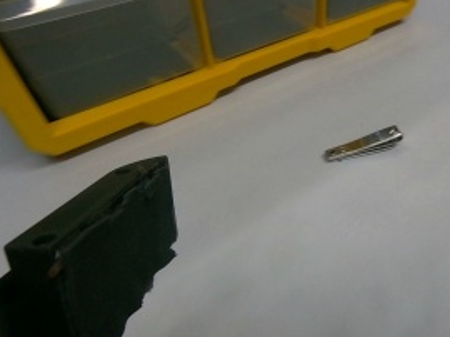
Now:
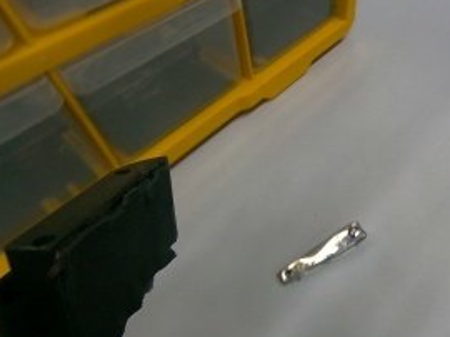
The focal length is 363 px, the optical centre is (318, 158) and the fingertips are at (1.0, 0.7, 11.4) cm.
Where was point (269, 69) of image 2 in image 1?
[338, 24]
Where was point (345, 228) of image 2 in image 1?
[385, 132]
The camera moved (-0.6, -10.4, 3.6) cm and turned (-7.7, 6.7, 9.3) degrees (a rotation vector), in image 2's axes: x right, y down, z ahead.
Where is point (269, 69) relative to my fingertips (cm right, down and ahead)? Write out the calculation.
Match in image 1: (338, 24)
Lens distortion: small
With the camera's turn undone = (338, 24) rotated by (7.7, -6.7, -9.3) degrees = (268, -33)
Parallax in y = -33 - 69 = -102 px
Pixels from centre = -33 - 158 = -191 px
Depth = (focal length * move down - pixels from centre * move ahead) / parallax = (363 * (-10.4) - (-191) * 3.6) / (-102) = (-3775.2 - (-687.6)) / (-102) = -3087.6 / (-102) = 30.3 cm
Right of the camera = (x - centre x) * depth / focal length = (269 - 318) * 30.3 / 363 = -4.1 cm
Down from the camera = (y - centre y) * depth / focal length = (69 - 158) * 30.3 / 363 = -7.4 cm
Offset = (right, down, depth) - fingertips = (-4.1, -7.4, 30.3) - (1.0, 0.7, 11.4) = (-5.1, -8.1, 18.9) cm
Would closing now pinch that exact spot? no
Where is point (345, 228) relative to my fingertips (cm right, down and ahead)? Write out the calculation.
Match in image 1: (385, 132)
Lens distortion: small
With the camera's turn undone = (385, 132) rotated by (7.7, -6.7, -9.3) degrees = (334, 76)
Parallax in y = 76 - 228 = -152 px
Pixels from centre = 76 - 158 = -82 px
Depth = (focal length * move down - pixels from centre * move ahead) / parallax = (363 * (-10.4) - (-82) * 3.6) / (-152) = (-3775.2 - (-295.2)) / (-152) = -3480 / (-152) = 22.9 cm
Right of the camera = (x - centre x) * depth / focal length = (345 - 318) * 22.9 / 363 = 1.7 cm
Down from the camera = (y - centre y) * depth / focal length = (228 - 158) * 22.9 / 363 = 4.4 cm
Offset = (right, down, depth) - fingertips = (1.7, 4.4, 22.9) - (1.0, 0.7, 11.4) = (0.7, 3.7, 11.5) cm
Would closing now pinch that exact spot? no
